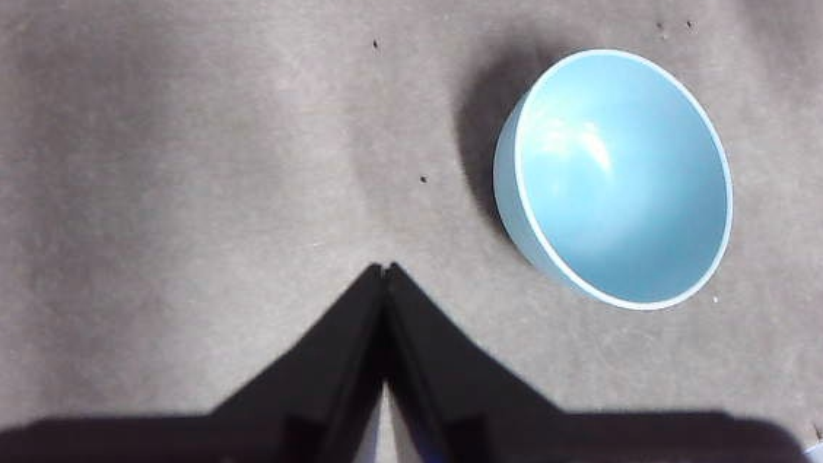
[request] Do you know how wide the bowl @ (613, 183) is? Answer in centimeters. No need to be exact.
[reply] 12 centimetres.
[request] The bowl @ (613, 183) is how far from the camera? Answer in centimeters. No need to be exact.
[reply] 35 centimetres.
